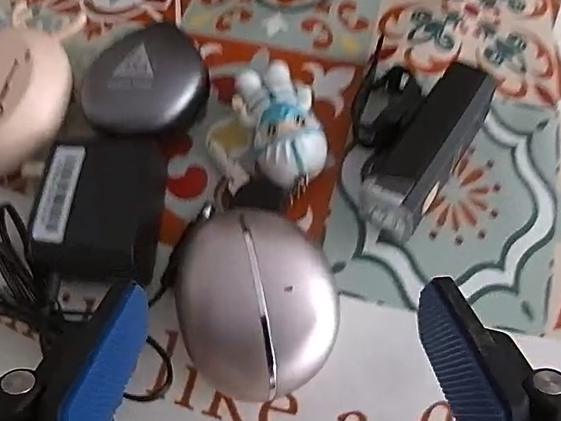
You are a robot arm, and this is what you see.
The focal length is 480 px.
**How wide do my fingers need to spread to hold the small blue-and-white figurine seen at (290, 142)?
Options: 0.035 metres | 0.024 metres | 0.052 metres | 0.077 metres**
0.024 metres

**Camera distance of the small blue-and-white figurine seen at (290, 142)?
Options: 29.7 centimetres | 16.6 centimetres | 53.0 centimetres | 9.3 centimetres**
16.6 centimetres

